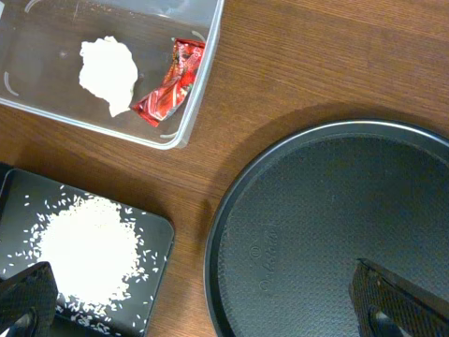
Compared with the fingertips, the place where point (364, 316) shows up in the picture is lower.
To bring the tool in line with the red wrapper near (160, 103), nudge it left.
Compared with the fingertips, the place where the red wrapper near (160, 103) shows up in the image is higher.
